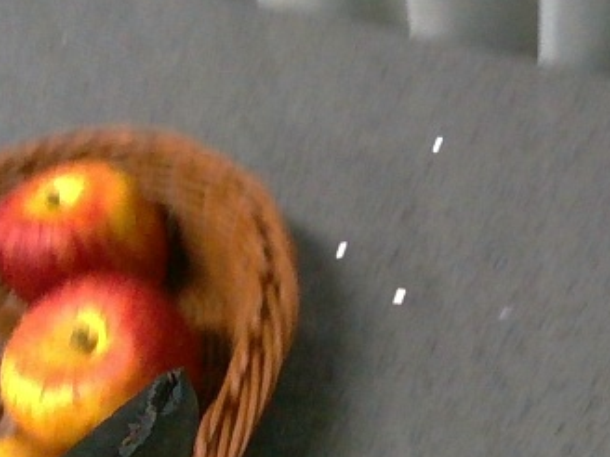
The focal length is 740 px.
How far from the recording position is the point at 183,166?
0.37 metres

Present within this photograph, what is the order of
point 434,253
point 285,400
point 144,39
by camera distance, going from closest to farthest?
point 285,400, point 434,253, point 144,39

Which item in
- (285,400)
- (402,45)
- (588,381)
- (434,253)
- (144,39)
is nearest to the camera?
(588,381)

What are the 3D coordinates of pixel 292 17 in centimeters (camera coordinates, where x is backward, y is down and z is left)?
(-58.7, -16.6, 0.8)

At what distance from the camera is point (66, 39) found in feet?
2.09

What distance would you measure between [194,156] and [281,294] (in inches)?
3.98

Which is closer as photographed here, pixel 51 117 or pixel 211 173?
pixel 211 173

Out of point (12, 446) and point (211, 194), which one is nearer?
point (12, 446)

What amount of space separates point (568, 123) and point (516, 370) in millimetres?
179

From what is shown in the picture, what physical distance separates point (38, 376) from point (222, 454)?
7.9 centimetres

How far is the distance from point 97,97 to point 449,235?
0.30m

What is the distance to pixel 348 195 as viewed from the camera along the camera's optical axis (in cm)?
43.0

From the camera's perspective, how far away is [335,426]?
1.074 ft

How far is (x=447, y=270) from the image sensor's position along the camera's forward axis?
37.3cm

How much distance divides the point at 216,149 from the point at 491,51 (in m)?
0.20

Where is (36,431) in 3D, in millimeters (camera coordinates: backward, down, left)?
(-283, 73, 96)

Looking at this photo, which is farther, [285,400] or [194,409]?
[285,400]

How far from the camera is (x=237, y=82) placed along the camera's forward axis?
539 millimetres

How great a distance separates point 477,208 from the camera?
398 millimetres

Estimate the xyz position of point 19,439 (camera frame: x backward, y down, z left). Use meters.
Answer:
(-0.287, 0.077, 0.103)

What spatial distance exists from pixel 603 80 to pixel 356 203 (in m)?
0.18

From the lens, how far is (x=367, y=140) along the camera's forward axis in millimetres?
462

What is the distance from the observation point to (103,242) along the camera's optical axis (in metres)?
0.34
